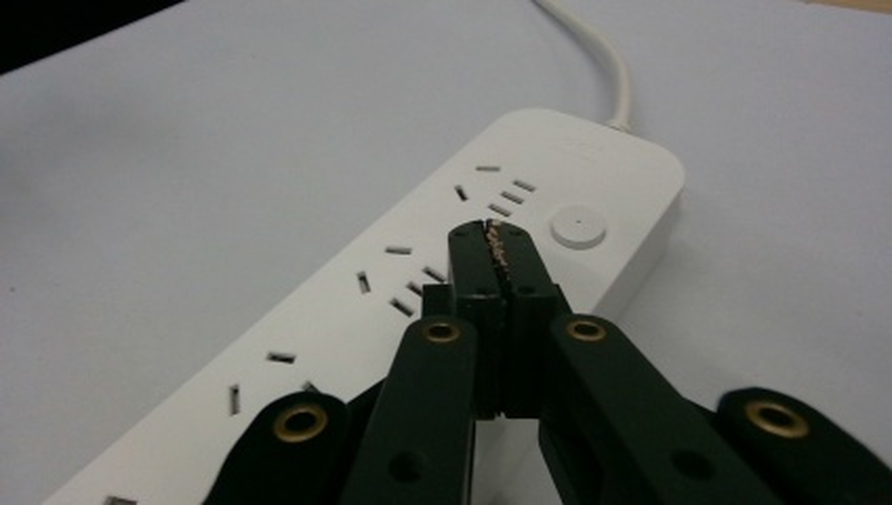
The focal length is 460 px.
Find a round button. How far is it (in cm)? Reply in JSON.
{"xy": [577, 224], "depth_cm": 13.0}
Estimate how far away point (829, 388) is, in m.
0.12
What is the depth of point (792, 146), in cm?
19.3
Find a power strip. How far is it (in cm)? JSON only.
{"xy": [556, 173], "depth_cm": 14.8}
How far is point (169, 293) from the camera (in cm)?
17.6
